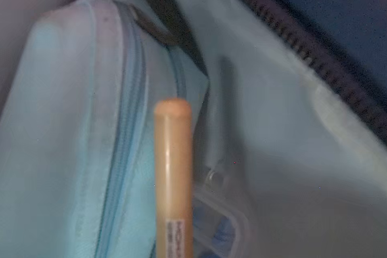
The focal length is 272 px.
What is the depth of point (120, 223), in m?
0.107
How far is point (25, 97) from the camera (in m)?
0.099
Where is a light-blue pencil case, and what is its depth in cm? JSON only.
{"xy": [56, 212], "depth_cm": 10.5}
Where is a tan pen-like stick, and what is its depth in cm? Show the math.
Pixel: (173, 171)
Opposite edges: (155, 250), (192, 250)
Apparent size = 192 - 155 = 37 px
Physical size ≈ 1.1 cm
Distance = focal length × physical size / apparent size = 272 × 1.1 / 37 = 8.1 cm
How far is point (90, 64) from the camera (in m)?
0.097
